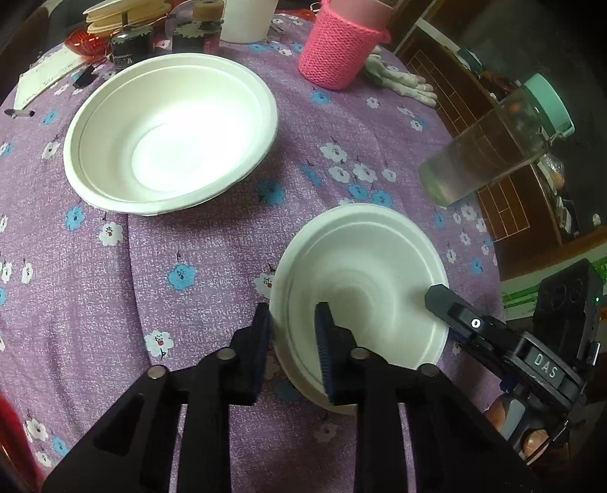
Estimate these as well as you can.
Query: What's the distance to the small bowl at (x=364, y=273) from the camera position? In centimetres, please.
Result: ~17.0 centimetres
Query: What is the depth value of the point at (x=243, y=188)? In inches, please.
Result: ~6.7 inches
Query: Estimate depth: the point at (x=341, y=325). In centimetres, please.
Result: ~15.9 centimetres
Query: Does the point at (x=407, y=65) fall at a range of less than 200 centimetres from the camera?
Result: yes
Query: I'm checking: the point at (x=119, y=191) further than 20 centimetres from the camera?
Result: no
